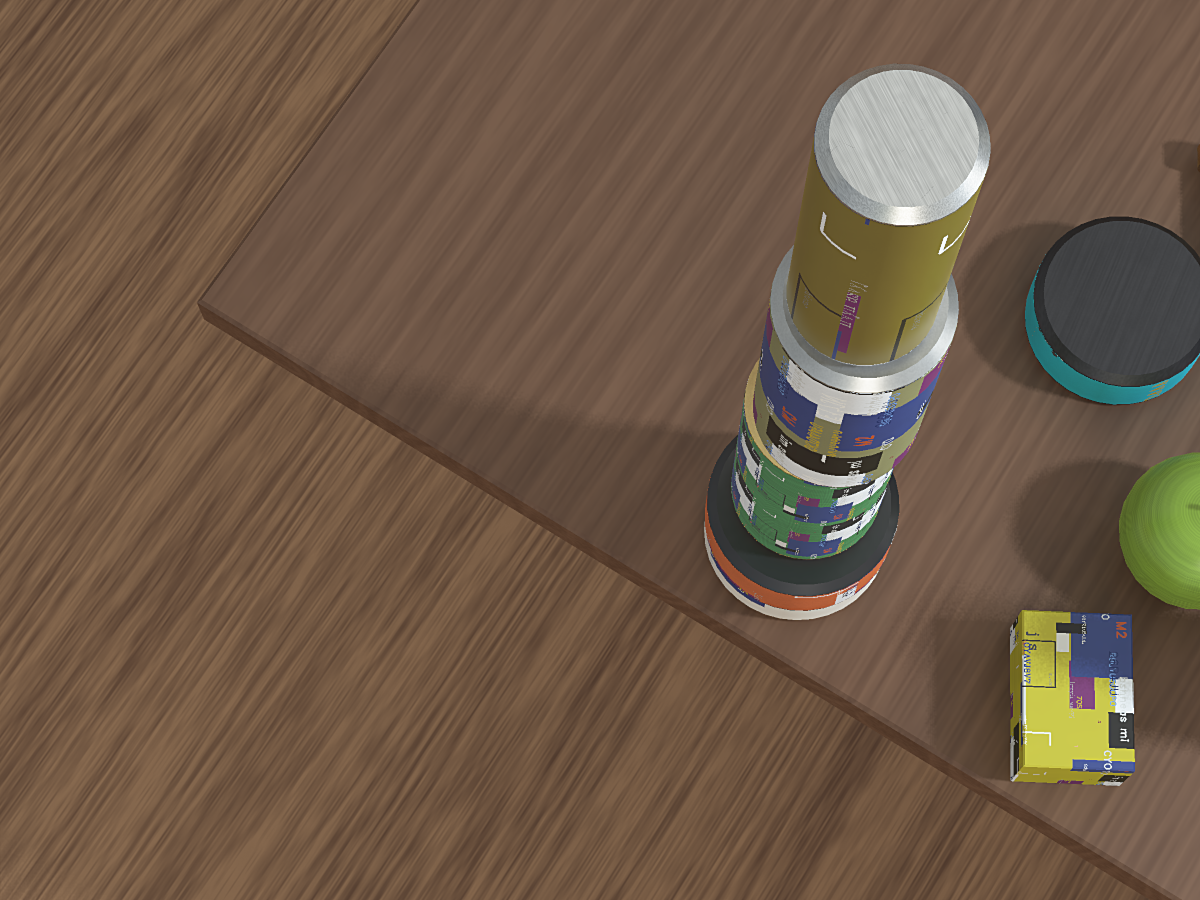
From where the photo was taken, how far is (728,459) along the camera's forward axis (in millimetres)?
1131

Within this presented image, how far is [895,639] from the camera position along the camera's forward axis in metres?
1.18

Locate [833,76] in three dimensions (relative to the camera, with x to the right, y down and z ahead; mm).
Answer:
(115, -185, 1264)

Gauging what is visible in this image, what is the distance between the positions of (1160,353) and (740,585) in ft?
0.74

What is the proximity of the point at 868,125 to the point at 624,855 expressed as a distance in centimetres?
113.7

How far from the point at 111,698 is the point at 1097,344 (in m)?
0.93

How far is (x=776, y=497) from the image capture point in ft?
3.42

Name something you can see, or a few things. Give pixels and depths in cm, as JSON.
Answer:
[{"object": "box", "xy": [1071, 698], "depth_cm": 113.1}]

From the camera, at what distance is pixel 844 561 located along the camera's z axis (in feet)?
3.66

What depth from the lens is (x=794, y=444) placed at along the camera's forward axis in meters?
0.96

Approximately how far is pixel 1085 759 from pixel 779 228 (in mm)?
298

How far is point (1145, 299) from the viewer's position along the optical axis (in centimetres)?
119.1

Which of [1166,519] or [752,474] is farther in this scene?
[1166,519]

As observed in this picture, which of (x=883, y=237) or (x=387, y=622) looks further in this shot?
(x=387, y=622)

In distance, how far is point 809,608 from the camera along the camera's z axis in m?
1.14

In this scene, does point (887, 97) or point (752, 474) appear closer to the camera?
point (887, 97)

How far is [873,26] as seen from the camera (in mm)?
1272

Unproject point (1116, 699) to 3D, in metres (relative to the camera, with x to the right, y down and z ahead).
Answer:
(0.228, 0.110, 1.131)
